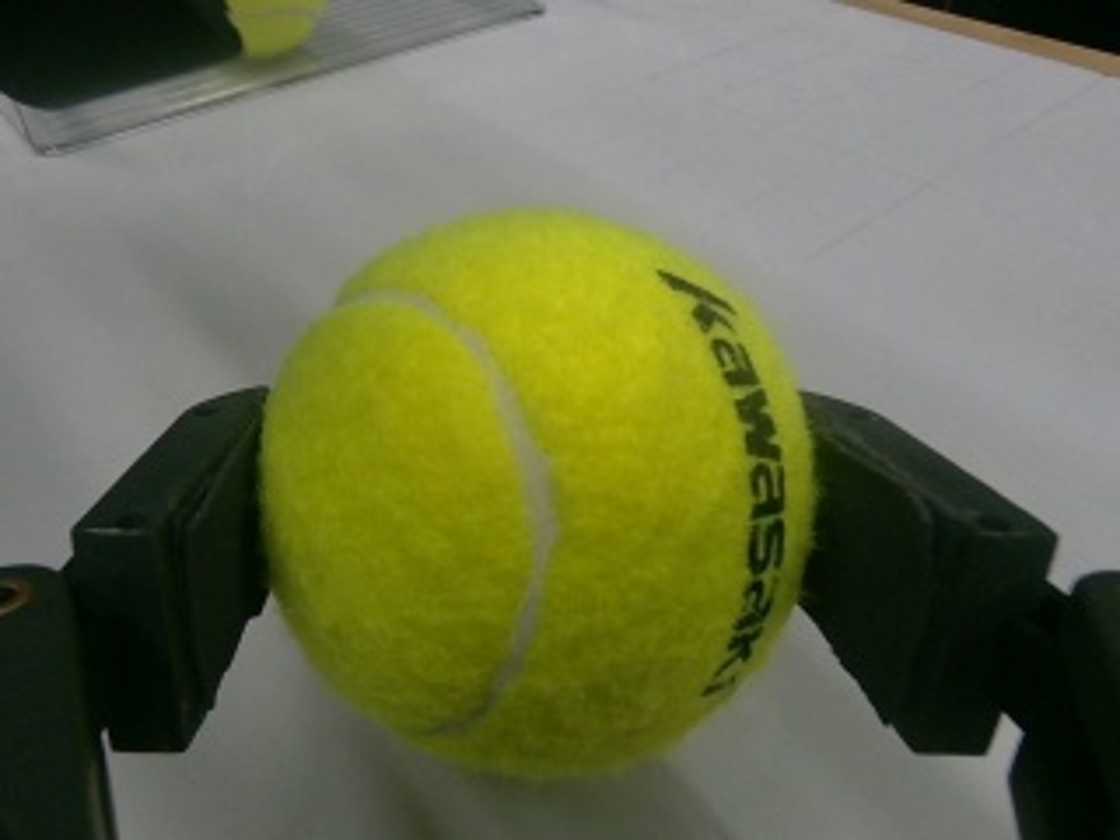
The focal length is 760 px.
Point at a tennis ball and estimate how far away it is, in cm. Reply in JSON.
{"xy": [537, 446], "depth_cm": 5.5}
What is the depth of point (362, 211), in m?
0.237
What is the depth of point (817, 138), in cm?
27.6
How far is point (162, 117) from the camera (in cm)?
28.5
